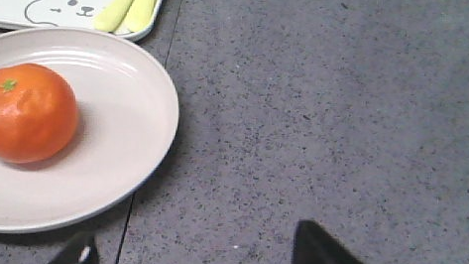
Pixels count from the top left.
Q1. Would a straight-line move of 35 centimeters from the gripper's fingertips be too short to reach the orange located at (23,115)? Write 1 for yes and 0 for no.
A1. 0

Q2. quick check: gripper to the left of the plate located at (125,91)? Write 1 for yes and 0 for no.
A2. 0

